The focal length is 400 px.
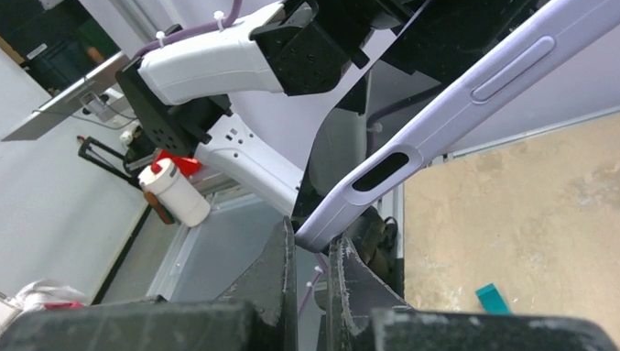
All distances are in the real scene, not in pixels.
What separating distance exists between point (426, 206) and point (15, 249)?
2423mm

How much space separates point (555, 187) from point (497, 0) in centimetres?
54.4

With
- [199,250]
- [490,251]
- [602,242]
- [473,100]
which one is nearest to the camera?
[473,100]

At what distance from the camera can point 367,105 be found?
0.136 meters

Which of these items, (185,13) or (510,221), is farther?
(185,13)

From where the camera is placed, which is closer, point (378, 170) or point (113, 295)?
point (378, 170)

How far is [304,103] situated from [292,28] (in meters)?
0.498

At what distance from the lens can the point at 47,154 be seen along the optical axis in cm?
250.2

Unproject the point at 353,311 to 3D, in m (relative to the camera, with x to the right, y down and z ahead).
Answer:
(0.008, 0.025, 0.072)

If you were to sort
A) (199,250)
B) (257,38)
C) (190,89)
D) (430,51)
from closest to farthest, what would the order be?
(430,51) → (257,38) → (190,89) → (199,250)

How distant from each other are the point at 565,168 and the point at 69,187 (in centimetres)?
278.0

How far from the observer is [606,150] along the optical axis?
1.838 feet

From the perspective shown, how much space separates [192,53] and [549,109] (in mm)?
605

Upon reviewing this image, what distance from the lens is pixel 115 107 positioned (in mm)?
1129

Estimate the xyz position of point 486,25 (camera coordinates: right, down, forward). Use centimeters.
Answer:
(5.1, -4.4, 11.4)

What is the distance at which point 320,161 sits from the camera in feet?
0.477

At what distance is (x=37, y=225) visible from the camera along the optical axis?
2.344m

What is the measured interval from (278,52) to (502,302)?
1.284ft

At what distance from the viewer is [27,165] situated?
93.68 inches

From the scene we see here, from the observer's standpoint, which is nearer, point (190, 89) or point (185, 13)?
point (190, 89)

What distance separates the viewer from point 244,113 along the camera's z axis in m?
0.820

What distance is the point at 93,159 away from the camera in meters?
1.950

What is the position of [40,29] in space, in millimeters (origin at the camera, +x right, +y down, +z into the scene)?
(-651, -352, 973)
